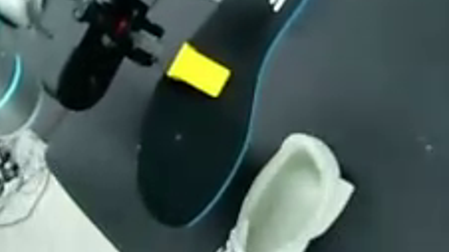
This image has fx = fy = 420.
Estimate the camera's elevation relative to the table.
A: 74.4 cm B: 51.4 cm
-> B
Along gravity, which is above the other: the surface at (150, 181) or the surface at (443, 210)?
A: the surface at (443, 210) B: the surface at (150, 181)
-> B
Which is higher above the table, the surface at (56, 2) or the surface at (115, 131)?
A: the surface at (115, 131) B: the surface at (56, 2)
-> B
